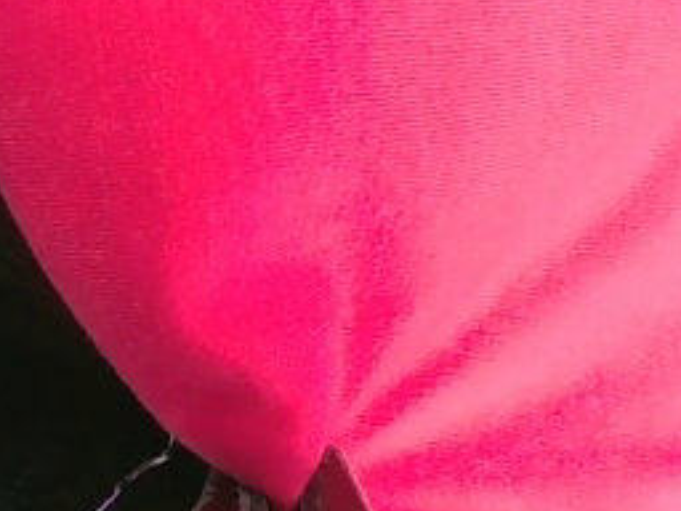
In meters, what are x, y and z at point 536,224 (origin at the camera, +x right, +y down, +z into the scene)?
(0.028, -0.004, 0.152)

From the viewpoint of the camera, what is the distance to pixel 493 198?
5.66 inches

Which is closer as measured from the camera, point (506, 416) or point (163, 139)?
point (163, 139)

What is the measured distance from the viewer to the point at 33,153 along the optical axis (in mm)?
117

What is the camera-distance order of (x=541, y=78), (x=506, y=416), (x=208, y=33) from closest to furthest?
(x=208, y=33) < (x=541, y=78) < (x=506, y=416)

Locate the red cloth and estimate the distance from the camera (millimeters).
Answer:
(554, 139), 147 millimeters

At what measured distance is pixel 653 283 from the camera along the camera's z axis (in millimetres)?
173

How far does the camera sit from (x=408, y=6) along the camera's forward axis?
129mm

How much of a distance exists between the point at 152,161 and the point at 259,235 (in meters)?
0.02

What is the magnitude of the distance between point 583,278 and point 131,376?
7.3cm

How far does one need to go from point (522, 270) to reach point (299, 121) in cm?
4.7

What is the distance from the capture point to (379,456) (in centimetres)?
15.1

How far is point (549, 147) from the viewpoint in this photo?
0.15m

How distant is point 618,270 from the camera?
0.17 m

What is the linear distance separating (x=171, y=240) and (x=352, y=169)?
0.080 ft

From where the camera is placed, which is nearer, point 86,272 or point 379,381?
point 86,272

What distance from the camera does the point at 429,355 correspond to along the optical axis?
5.92 inches

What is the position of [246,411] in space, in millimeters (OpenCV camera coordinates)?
(-12, 19, 126)
